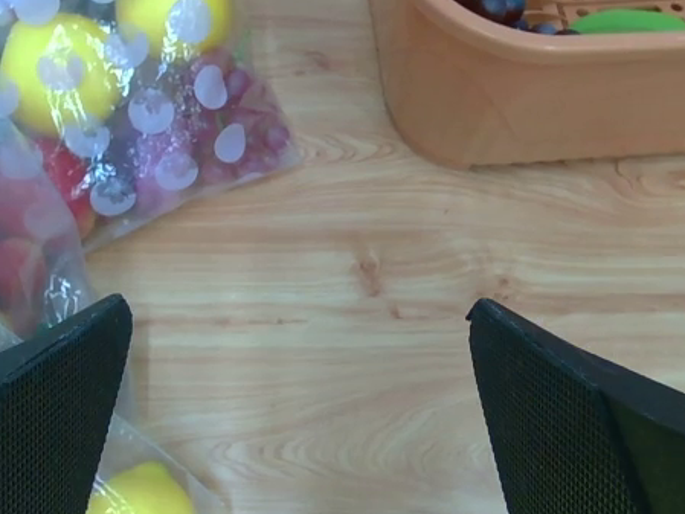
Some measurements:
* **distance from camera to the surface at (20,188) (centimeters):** 32
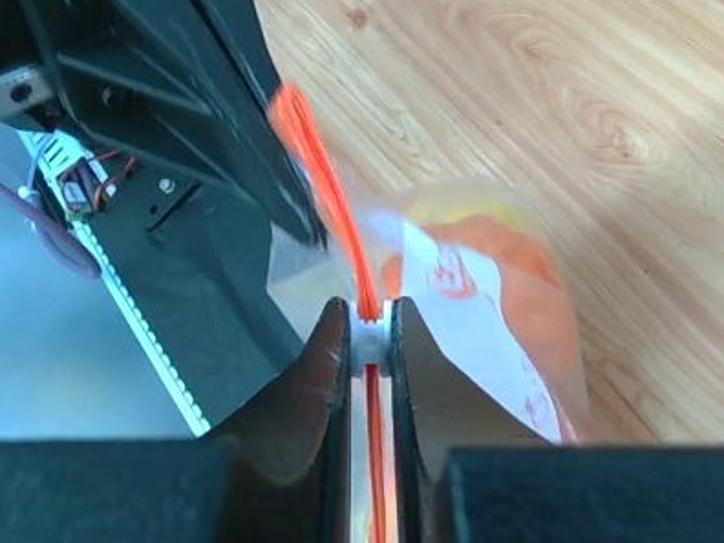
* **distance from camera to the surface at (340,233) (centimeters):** 16
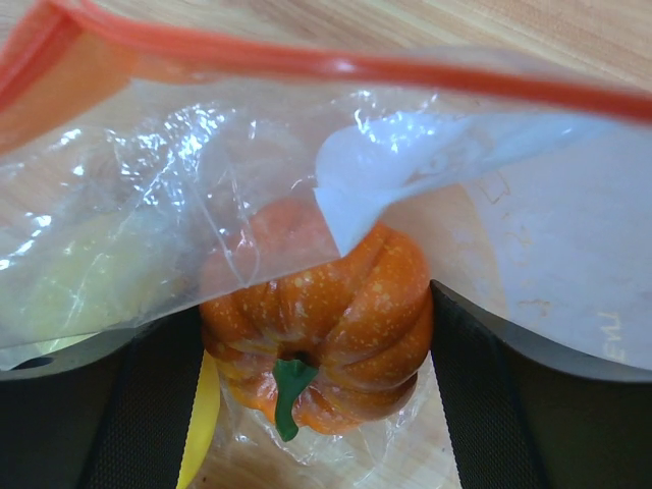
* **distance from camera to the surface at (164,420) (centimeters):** 10
